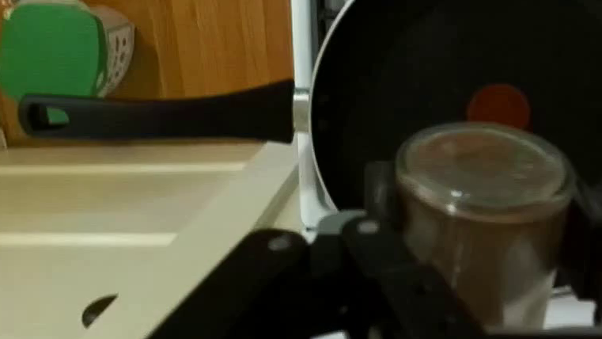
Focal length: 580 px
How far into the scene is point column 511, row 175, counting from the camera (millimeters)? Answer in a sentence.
Along the camera's viewing axis, point column 511, row 175 is 145 mm out.
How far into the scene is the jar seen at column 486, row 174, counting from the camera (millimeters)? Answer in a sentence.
Along the camera's viewing axis, the jar seen at column 486, row 174 is 145 mm out.
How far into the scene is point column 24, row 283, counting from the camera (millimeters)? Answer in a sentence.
Along the camera's viewing axis, point column 24, row 283 is 970 mm out.
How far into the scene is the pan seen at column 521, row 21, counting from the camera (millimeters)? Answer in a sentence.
Along the camera's viewing axis, the pan seen at column 521, row 21 is 385 mm out.
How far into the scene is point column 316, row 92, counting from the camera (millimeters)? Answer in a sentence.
Along the camera's viewing axis, point column 316, row 92 is 398 mm out.
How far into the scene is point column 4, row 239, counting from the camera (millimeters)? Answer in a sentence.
Along the camera's viewing axis, point column 4, row 239 is 1145 mm out.
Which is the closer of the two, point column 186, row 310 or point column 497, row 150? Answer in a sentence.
From the camera's viewpoint, the closer of point column 186, row 310 and point column 497, row 150 is point column 186, row 310.
